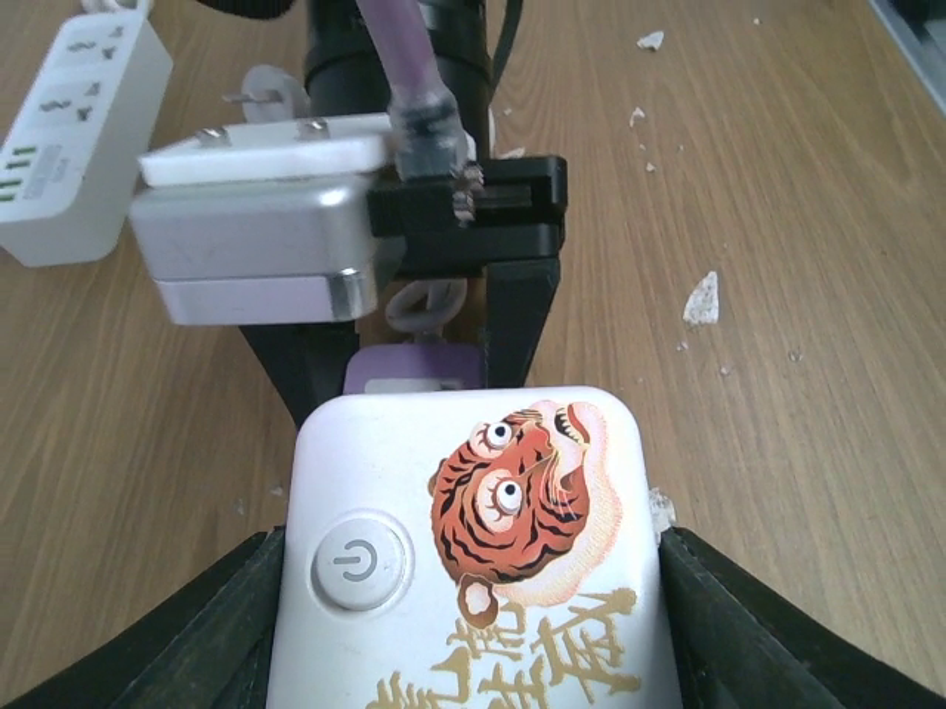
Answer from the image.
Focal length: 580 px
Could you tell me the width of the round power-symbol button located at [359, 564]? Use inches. 0.5
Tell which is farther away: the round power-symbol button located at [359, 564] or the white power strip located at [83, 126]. white power strip
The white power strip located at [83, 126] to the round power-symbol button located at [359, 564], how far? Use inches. 11.8
